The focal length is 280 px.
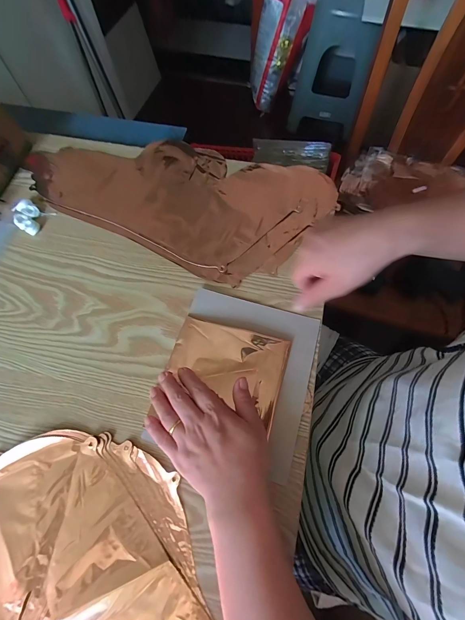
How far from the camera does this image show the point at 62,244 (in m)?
0.43

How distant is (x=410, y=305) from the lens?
0.75 metres

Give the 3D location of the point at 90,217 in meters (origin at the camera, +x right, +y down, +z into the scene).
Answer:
(-0.218, -0.140, 0.451)

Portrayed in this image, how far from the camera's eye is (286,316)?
0.36 metres

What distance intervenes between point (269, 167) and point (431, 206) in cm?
26.8

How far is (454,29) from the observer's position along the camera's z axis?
67.5 cm

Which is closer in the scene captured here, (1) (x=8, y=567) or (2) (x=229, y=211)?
(1) (x=8, y=567)

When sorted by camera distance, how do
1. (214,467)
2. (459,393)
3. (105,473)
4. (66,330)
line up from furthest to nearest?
(66,330) > (105,473) > (214,467) > (459,393)

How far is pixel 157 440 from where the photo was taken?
29.0 centimetres

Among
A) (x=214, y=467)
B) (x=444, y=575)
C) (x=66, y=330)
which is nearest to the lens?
(x=444, y=575)

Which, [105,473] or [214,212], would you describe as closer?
[105,473]

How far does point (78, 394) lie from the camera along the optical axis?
337mm

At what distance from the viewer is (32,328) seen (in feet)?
1.24

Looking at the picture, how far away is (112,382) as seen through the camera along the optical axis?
0.34 meters

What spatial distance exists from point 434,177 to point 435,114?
156 millimetres

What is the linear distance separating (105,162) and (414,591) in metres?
0.64

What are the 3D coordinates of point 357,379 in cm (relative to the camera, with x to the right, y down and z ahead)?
(19.3, 10.8, 42.7)

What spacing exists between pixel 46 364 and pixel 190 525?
251 millimetres

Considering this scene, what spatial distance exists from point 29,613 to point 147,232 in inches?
17.20

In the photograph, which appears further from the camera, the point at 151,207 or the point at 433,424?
the point at 151,207

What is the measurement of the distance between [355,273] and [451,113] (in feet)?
2.63

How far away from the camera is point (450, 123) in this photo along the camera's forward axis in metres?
0.77

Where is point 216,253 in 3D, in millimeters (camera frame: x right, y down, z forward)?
(-22, -81, 413)
